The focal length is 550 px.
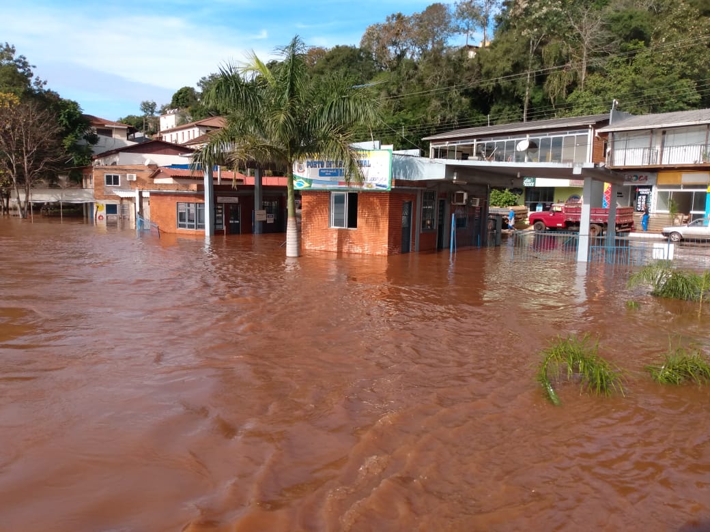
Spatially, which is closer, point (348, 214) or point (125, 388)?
point (125, 388)

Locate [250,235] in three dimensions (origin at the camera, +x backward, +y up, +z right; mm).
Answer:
(-30234, 1674, -5773)

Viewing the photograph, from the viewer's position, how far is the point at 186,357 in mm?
8250

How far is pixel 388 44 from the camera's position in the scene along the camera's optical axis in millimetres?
59750

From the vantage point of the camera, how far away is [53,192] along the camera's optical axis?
54344mm

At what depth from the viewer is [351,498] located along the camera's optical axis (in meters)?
4.58

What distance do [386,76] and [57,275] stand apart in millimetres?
45851

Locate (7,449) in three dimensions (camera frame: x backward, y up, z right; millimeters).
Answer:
(-5266, -1759, -3337)

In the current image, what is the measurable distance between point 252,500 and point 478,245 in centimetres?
2267

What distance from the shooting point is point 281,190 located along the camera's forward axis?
33.0 metres

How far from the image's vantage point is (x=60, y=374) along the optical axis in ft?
24.2

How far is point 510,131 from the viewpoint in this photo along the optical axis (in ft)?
134

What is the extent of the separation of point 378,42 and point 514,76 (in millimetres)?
17554

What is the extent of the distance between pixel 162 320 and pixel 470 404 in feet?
20.8

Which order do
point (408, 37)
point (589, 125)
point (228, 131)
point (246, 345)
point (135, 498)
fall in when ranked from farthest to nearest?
point (408, 37)
point (589, 125)
point (228, 131)
point (246, 345)
point (135, 498)

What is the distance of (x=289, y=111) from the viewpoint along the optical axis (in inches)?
704

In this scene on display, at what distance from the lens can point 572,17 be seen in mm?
48094

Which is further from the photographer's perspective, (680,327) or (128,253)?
(128,253)

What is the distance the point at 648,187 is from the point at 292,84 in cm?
2839

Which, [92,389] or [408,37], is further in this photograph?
[408,37]

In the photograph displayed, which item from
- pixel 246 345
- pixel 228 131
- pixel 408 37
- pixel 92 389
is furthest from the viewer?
pixel 408 37

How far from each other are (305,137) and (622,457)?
15.5 metres

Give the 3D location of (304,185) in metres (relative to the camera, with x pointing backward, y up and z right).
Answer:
(-21.97, 3.24, -2.01)
